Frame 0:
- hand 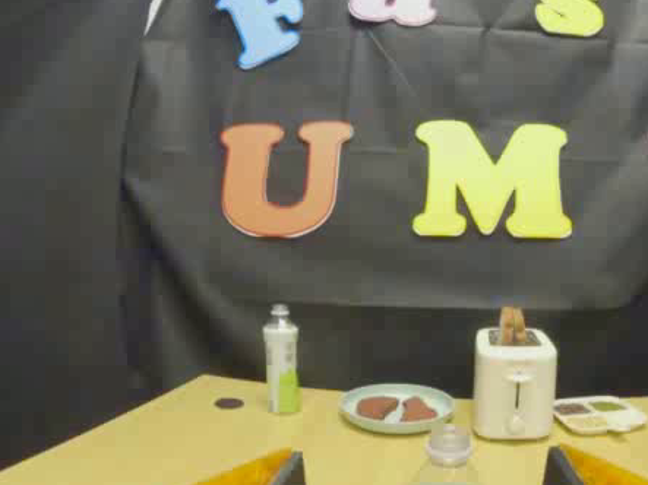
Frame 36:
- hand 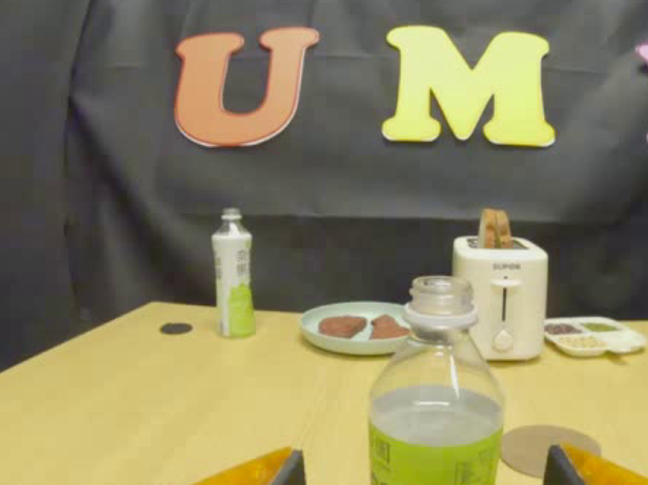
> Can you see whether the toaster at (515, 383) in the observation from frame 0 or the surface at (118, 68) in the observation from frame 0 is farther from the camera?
The surface at (118, 68) in the observation from frame 0
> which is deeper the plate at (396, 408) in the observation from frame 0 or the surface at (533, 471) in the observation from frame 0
The plate at (396, 408) in the observation from frame 0
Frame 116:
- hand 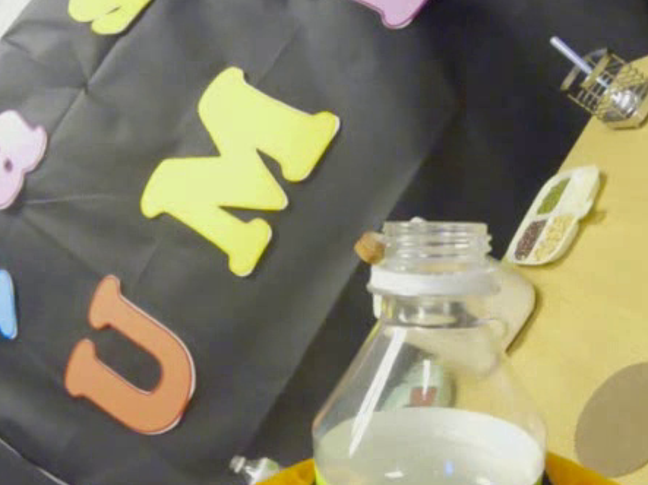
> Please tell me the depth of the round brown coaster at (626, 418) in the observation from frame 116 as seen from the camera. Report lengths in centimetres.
Approximately 27.4 centimeters
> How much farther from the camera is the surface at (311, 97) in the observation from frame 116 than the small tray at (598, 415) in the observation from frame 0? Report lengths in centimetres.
18.4 centimeters
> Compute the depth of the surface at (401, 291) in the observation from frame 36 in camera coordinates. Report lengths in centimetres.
Approximately 89.3 centimeters
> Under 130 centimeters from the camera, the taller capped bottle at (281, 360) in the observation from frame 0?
Yep
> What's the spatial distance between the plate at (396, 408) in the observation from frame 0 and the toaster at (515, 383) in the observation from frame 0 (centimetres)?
Approximately 24.2 centimeters
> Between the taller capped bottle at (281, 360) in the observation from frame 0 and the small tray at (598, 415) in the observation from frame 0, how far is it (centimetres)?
Approximately 55.8 centimeters
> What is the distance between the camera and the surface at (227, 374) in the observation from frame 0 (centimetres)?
Approximately 105.8 centimeters
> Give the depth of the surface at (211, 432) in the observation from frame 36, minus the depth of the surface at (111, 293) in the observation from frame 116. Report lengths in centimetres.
-50.7 centimeters
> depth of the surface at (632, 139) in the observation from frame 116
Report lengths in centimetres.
Approximately 53.6 centimeters
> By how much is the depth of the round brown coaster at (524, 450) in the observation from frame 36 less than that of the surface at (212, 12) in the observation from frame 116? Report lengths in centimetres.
51.8 centimeters
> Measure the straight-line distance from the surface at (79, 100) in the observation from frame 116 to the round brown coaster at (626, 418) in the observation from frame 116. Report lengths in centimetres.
Approximately 115.1 centimeters
